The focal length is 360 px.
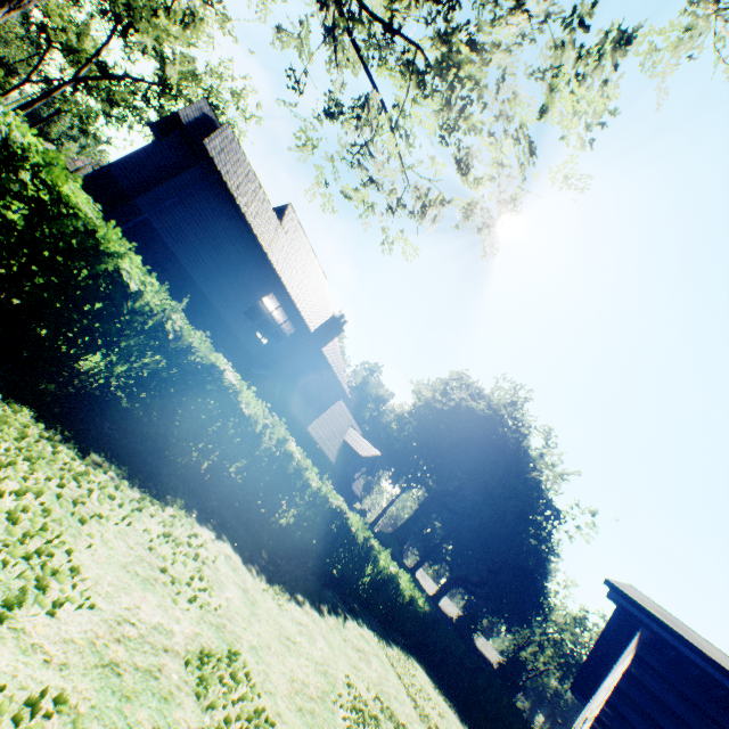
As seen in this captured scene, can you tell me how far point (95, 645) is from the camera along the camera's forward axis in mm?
3217

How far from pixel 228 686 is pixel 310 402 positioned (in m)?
20.9

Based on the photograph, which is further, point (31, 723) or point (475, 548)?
point (475, 548)

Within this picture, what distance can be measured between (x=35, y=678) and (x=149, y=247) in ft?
50.7

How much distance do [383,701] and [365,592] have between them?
22.0 ft

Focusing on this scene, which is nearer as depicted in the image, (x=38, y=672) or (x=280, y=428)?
(x=38, y=672)

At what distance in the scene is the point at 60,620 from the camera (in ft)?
10.2

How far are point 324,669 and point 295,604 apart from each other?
200 centimetres

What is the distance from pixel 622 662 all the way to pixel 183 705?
722cm

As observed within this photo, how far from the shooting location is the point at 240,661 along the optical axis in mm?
4969

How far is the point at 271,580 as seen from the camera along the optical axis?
9.40 metres

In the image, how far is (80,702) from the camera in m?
2.75

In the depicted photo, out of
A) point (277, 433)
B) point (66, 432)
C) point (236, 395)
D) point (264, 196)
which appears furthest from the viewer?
point (264, 196)

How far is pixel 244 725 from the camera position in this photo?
409 cm

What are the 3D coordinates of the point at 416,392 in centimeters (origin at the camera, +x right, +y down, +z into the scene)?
(762, 410, 5359)

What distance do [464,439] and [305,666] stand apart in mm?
42629

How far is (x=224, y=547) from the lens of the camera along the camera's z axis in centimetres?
748

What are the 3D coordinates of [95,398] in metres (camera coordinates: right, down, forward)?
(-5.39, 0.67, 7.29)

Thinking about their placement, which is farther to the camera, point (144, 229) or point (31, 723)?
point (144, 229)

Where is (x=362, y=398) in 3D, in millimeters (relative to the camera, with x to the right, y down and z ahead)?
(-354, 6966, 75562)

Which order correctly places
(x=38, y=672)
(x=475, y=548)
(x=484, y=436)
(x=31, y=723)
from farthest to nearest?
(x=475, y=548) → (x=484, y=436) → (x=38, y=672) → (x=31, y=723)

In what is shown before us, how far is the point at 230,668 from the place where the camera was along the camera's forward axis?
465 centimetres

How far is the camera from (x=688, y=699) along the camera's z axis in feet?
15.0
